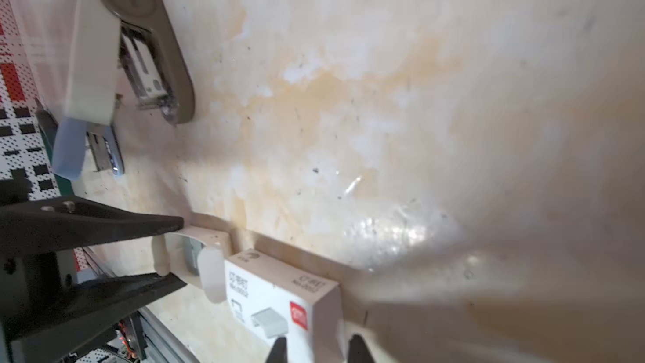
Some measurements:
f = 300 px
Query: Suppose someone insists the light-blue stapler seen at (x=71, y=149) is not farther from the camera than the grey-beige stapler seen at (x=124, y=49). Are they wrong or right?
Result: Wrong
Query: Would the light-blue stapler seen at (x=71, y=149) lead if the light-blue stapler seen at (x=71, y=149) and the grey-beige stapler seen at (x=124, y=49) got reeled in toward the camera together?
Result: No
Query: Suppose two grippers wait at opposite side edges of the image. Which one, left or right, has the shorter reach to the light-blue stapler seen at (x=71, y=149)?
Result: Left
